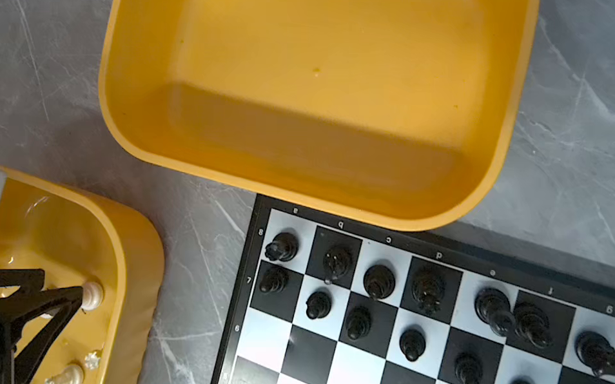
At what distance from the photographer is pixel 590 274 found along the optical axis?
26.3cm

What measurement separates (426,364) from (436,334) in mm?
19

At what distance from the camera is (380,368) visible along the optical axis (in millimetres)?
278

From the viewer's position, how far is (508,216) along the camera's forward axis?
275mm

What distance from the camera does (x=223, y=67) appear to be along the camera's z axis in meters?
0.32

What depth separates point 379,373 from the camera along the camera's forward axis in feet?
0.91

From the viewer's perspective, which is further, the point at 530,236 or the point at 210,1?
the point at 210,1

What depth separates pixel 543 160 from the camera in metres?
0.27

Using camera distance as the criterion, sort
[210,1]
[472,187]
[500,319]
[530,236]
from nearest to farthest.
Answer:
[472,187] < [500,319] < [530,236] < [210,1]

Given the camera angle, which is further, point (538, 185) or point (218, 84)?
point (218, 84)

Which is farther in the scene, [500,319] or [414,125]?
[414,125]

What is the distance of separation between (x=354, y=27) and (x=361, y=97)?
46mm

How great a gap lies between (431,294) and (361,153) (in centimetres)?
9.5

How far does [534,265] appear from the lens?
25.8 centimetres

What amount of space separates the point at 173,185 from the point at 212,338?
11.0 centimetres

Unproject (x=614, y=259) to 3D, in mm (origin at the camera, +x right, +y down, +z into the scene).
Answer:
(184, 38, 260)

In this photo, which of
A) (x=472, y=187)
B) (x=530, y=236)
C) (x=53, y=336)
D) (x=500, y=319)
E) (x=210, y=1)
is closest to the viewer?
(x=472, y=187)

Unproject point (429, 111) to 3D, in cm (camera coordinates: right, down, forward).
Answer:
(8.0, -5.0, 28.3)

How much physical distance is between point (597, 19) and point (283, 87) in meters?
0.20

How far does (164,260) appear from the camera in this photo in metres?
0.33

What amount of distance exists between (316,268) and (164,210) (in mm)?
128

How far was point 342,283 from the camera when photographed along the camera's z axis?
0.933 feet

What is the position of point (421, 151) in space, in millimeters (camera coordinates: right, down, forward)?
(75, -25, 284)
